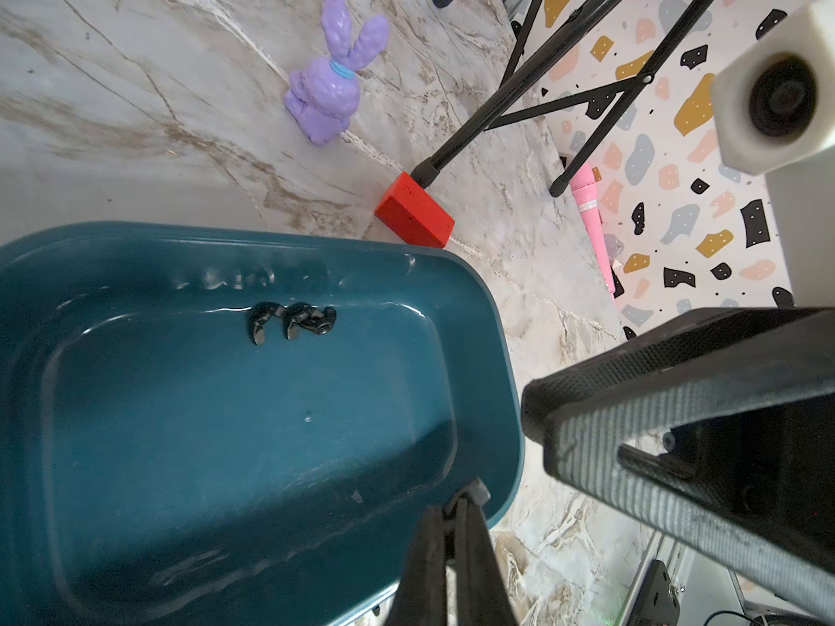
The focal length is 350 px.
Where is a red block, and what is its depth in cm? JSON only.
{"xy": [410, 212], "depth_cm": 26.5}
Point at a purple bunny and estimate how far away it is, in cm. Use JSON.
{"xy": [323, 96], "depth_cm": 21.9}
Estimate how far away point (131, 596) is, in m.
0.149
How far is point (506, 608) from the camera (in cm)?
6.2
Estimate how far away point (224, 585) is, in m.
0.169
